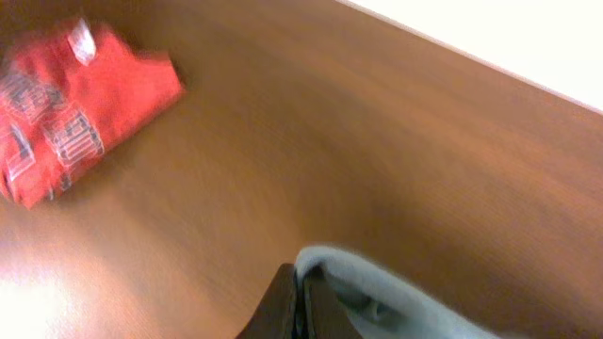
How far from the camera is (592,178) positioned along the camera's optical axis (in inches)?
12.15

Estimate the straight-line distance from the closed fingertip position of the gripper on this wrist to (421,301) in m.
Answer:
0.214

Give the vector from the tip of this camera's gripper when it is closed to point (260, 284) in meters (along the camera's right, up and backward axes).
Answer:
(-0.036, -0.074, -0.192)

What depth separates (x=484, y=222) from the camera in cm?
29.7

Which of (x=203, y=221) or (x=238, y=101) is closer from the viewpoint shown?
(x=203, y=221)

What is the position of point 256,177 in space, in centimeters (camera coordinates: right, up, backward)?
(-4.6, -0.9, -33.9)

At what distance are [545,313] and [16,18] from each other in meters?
0.815

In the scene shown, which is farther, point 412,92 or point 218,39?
point 218,39

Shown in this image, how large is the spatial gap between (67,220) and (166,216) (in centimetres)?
11.3

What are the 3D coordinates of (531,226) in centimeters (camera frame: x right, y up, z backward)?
(22.5, -5.5, -29.2)

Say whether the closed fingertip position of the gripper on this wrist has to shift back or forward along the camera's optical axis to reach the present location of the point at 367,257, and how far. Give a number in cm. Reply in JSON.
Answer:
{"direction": "forward", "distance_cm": 19.6}

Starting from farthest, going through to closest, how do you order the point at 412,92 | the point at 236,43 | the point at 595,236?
1. the point at 236,43
2. the point at 412,92
3. the point at 595,236

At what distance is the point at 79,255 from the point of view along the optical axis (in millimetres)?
313

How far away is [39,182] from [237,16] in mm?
340

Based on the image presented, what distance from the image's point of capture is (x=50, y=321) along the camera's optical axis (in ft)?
0.938

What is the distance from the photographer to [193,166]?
0.351 meters

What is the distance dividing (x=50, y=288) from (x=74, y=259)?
3.2 cm

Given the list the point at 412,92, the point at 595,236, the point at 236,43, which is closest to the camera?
the point at 595,236

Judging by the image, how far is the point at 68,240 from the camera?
0.321 metres

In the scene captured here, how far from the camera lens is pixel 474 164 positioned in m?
0.326

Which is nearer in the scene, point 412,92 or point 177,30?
point 412,92

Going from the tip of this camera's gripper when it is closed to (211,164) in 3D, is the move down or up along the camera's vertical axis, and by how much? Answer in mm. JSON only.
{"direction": "up", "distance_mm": 40}

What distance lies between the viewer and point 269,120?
37.2cm

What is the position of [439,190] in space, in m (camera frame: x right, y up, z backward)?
(0.146, -0.022, -0.315)

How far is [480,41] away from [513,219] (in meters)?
0.229

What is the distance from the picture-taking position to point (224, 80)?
40.8 centimetres

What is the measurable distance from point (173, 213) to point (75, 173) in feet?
0.431
